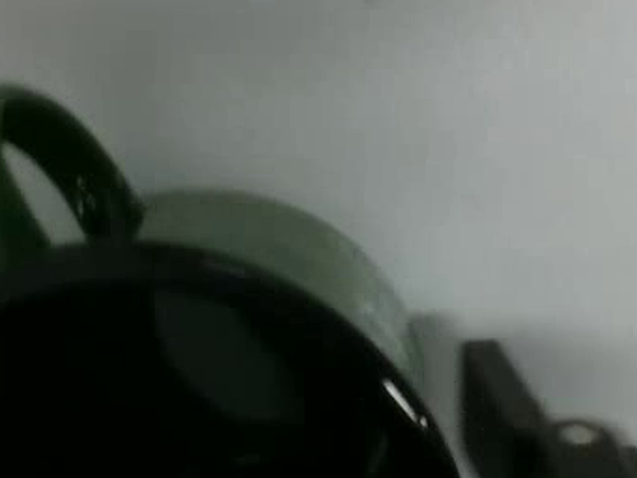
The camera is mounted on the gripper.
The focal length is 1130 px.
From the viewpoint of this photo, the spot at 325,159 is 20.5 cm away.
The spot at 185,45 lies at roughly 20.3 cm from the camera.
The spot at 451,103 appears at a camera distance of 20.2 cm.
By my estimate, the spot at 406,51 is 20.1 cm from the camera.
The range from the camera to the spot at 589,60 is 19.9 cm.
In this image, the depth of the spot at 583,281 is roughly 20.7 cm.
From the lens, the spot at 557,310 is about 20.8 cm away.
